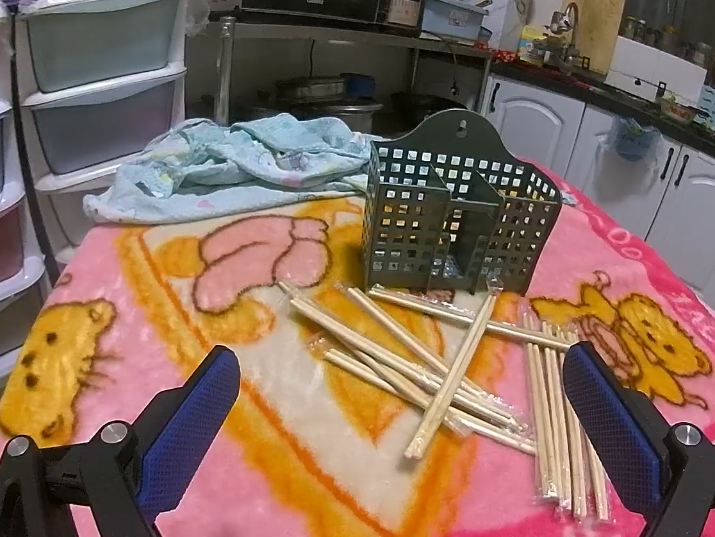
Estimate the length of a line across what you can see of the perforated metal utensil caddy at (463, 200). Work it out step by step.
True size ~ 17.3 cm
Opposite edges: (456, 289), (470, 112)
Size in pixels = sqrt((470 - 456)**2 + (289 - 112)**2) = 178 px
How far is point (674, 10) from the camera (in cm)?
139.1
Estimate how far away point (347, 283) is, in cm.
36.9
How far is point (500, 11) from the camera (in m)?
1.609
